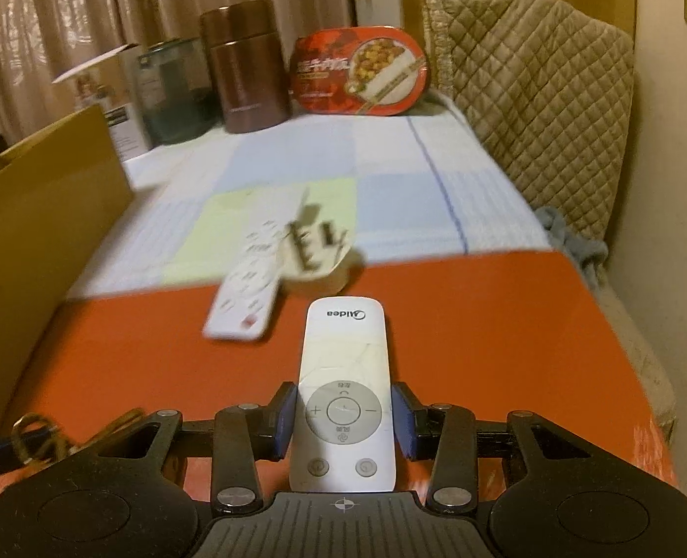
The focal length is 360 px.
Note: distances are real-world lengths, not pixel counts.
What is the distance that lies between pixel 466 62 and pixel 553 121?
7.50 inches

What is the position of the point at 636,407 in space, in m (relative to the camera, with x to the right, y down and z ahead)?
(0.157, 0.065, 0.141)

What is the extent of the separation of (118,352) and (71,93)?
1.561 ft

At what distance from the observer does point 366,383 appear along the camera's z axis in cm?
14.2

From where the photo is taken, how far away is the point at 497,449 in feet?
0.263

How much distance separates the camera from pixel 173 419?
8.2 cm

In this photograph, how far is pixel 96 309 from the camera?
0.818 ft

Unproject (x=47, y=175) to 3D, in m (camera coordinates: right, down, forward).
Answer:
(-0.261, -0.097, 0.239)

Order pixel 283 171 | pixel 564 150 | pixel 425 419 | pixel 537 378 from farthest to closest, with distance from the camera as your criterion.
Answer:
1. pixel 564 150
2. pixel 283 171
3. pixel 537 378
4. pixel 425 419

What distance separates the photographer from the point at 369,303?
0.195 m

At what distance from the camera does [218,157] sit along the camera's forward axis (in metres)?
0.434

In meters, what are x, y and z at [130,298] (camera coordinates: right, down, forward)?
(-0.165, 0.013, 0.253)

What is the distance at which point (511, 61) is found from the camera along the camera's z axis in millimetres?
471

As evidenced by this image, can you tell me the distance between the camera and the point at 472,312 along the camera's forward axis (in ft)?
0.680

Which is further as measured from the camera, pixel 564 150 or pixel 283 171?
pixel 564 150

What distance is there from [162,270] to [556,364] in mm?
284

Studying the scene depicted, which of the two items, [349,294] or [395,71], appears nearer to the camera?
[349,294]

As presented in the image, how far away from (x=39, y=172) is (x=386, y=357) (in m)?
0.318

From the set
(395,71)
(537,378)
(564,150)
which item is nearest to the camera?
(537,378)

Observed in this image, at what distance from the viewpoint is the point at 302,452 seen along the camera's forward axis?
12.1cm

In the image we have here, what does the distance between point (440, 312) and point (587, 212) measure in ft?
2.045

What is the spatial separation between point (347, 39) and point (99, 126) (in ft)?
1.105
